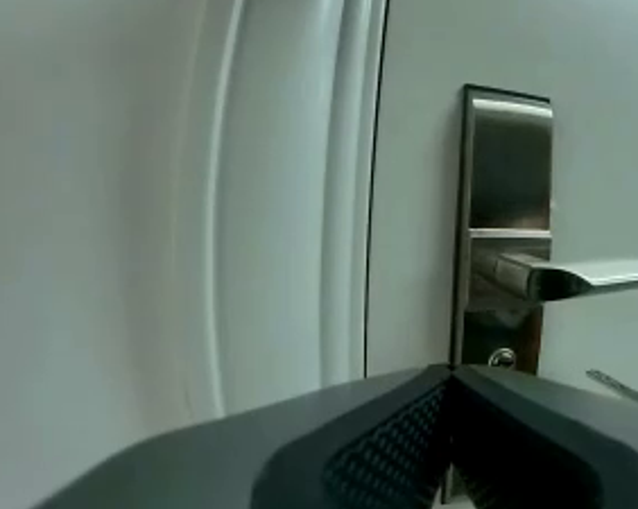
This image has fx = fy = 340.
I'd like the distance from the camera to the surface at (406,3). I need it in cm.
19.1

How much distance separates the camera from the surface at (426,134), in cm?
20.3

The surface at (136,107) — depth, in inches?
8.3

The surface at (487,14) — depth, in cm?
18.5

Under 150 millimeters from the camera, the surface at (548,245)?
No

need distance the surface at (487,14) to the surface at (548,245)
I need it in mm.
175

